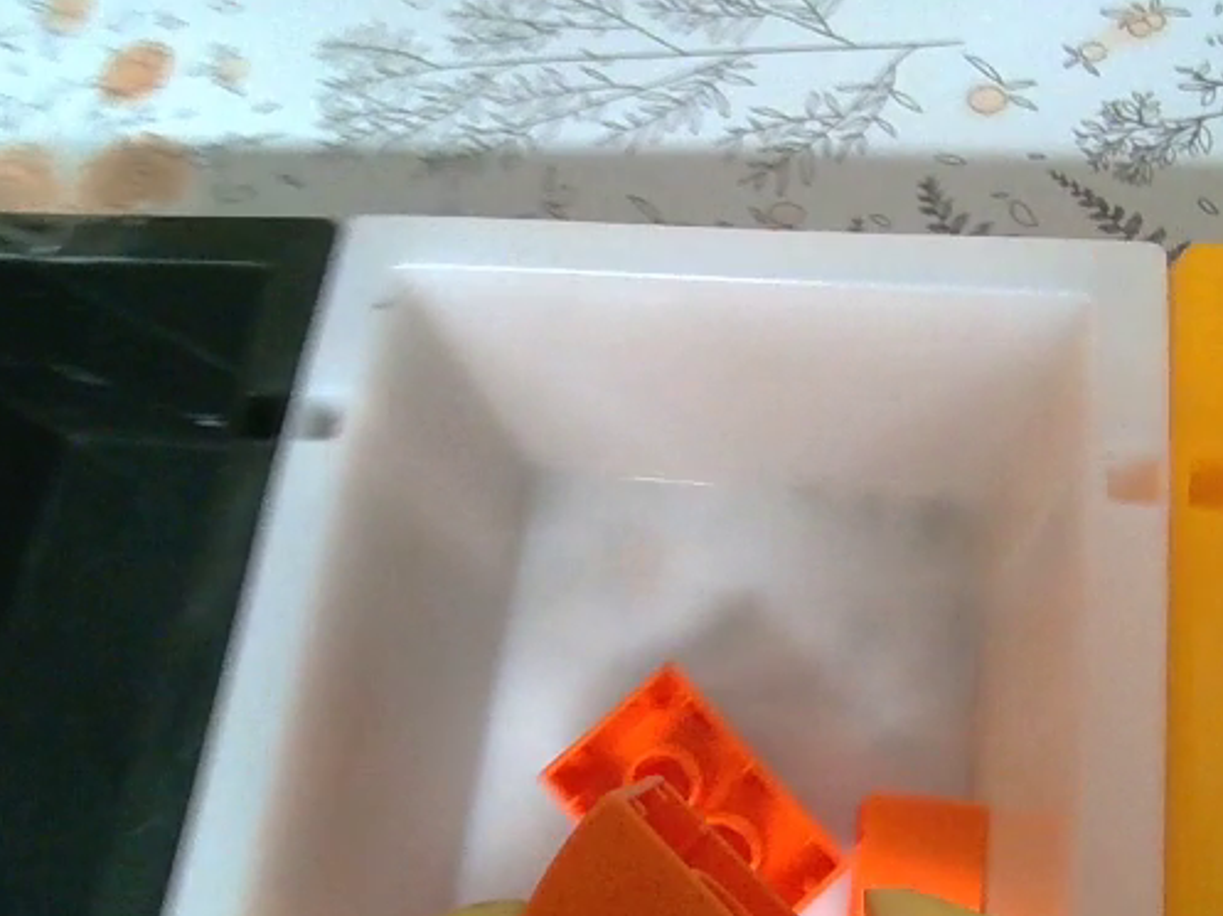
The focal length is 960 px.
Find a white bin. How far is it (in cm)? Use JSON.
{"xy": [842, 474], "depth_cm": 19.5}
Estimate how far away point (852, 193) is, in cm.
22.8
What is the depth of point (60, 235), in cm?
15.5
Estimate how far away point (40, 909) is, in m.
0.203
